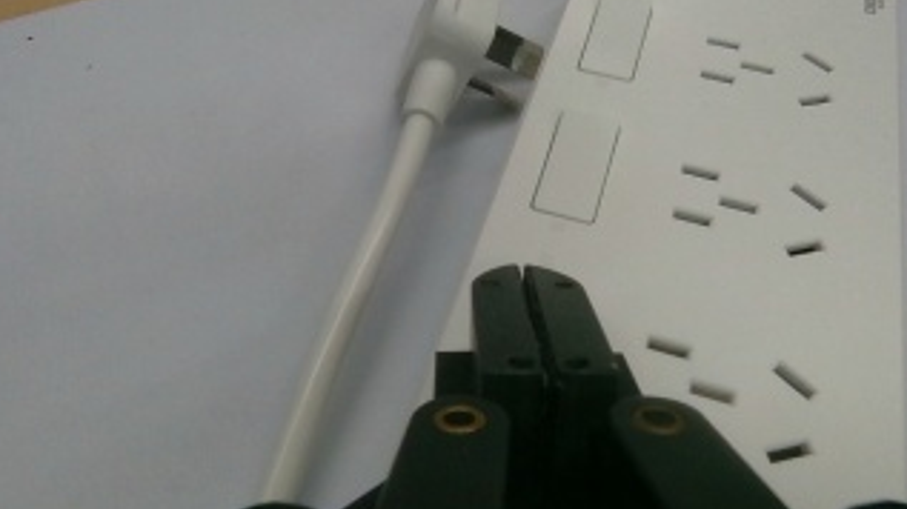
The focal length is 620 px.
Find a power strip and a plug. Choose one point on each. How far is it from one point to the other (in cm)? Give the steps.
Power strip: at (699, 187), depth ≈ 13.6 cm
Plug: at (459, 35), depth ≈ 15.2 cm
Gap in the image plane ≈ 6.6 cm
Depth gap = 15.2 - 13.6 = 1.6 cm
Distance = √(gap in the image plane² + depth gap²) = √(6.6² + 1.6²) = 6.8 cm
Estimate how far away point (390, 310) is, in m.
0.15
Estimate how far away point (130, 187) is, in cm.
16.8
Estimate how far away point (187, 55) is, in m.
0.19
